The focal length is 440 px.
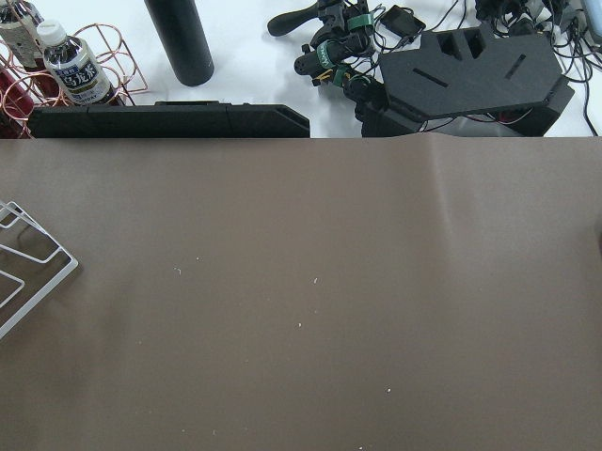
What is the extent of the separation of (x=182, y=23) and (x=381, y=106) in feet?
1.083

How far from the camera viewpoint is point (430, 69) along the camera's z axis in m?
0.603

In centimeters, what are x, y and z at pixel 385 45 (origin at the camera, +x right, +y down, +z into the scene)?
(15.0, -32.8, 78.5)

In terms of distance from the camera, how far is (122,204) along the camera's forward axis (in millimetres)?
571

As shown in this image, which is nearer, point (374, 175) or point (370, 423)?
point (370, 423)

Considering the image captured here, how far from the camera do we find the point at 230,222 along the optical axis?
55.5 cm

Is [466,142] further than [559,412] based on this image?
Yes

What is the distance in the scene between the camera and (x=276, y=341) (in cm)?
49.2

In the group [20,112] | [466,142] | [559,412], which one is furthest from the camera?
[20,112]

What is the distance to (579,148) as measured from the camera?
0.576m

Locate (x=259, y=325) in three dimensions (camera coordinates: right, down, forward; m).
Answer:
(-0.048, 0.112, 0.500)

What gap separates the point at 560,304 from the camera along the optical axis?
49.5cm

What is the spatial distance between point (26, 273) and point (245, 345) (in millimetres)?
289

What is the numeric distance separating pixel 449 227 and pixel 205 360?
32.8 centimetres

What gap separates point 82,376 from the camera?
48.6 cm

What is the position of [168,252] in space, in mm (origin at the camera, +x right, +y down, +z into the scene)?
(-164, 30, 541)

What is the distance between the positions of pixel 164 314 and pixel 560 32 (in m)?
0.782

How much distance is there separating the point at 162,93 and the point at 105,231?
0.314 m

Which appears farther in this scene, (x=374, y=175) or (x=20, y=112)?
(x=20, y=112)

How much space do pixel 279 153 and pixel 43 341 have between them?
366 mm

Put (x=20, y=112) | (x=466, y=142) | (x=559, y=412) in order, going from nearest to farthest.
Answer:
(x=559, y=412)
(x=466, y=142)
(x=20, y=112)

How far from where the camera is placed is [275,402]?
0.467 m

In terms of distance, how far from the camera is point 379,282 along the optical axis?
1.689ft
